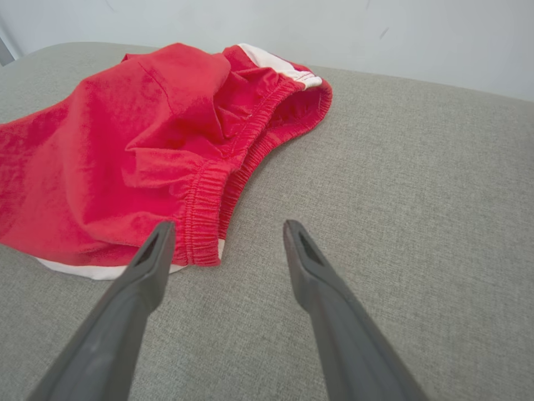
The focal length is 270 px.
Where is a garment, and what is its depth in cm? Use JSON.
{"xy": [120, 156], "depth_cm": 16.8}
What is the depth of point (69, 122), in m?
0.179
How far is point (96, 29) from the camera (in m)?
0.639
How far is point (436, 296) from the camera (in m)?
0.142
